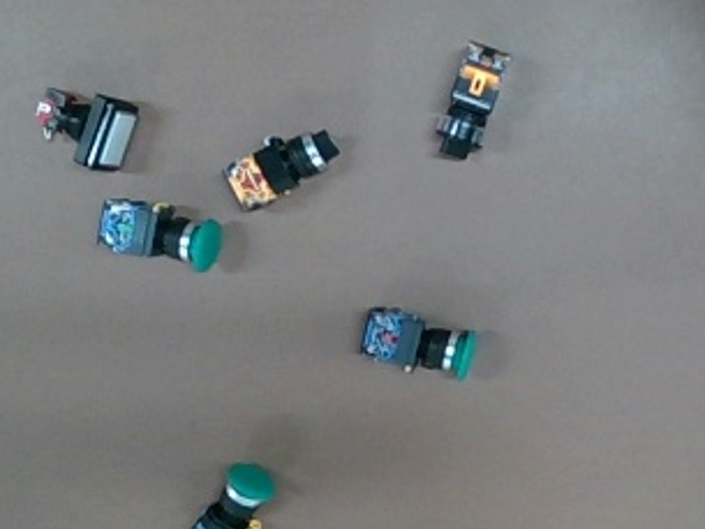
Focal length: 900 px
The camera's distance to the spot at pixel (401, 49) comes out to 63 cm.
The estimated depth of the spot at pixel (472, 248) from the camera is 64 cm.
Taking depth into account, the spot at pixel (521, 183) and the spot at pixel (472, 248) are 6 cm apart.
